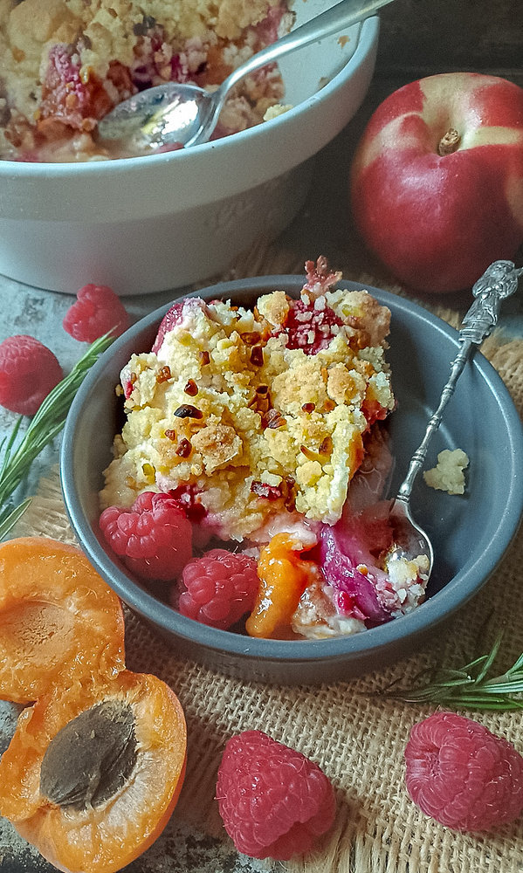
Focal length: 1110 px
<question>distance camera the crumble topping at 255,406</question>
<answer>23.6cm</answer>
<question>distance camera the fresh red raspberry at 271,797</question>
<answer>19.9cm</answer>
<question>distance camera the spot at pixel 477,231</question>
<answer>27.6cm</answer>
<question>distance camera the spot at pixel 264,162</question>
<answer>25.3cm</answer>
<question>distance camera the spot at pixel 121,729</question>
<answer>21.0cm</answer>
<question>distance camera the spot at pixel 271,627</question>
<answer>21.8cm</answer>
